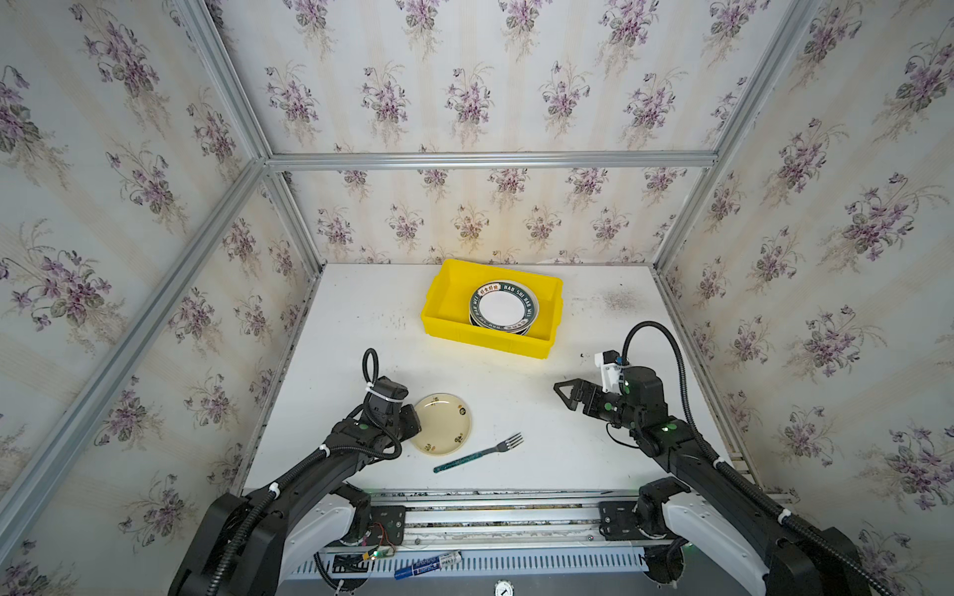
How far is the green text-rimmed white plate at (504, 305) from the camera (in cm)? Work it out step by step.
Physical span ≈ 19.6 cm
Opposite edges: (471, 298), (538, 312)
Apparent span = √((538 − 471)² + (312 − 298)²) = 68 px
Focal length ≈ 360 px
Distance = focal length × physical span / apparent span = 360 × 19.6 / 68 = 103.8 cm
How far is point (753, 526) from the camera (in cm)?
46.0
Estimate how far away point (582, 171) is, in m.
1.061
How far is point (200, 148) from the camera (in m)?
0.766
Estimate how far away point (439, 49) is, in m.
0.840
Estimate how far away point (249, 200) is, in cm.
86.4
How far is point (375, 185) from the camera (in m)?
1.098
